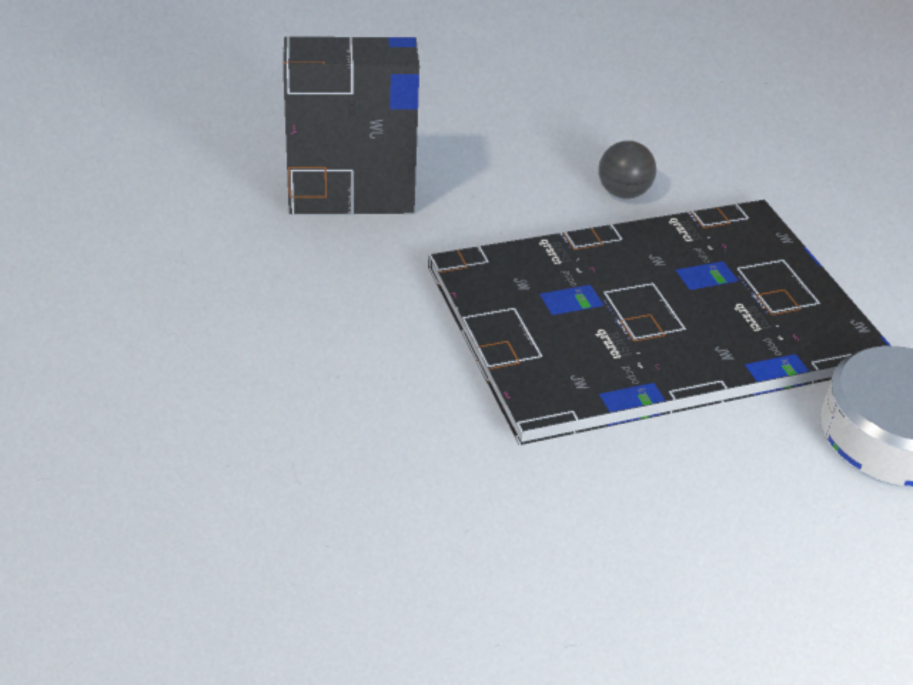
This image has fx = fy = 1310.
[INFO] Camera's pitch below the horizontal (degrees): 41
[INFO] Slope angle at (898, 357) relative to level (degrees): 0
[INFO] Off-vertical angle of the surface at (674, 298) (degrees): 90
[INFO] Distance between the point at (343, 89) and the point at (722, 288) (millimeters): 267
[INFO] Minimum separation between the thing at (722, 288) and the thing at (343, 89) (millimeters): 58
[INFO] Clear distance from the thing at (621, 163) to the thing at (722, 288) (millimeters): 26
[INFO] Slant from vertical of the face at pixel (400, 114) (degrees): 0
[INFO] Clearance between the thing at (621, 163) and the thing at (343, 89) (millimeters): 127
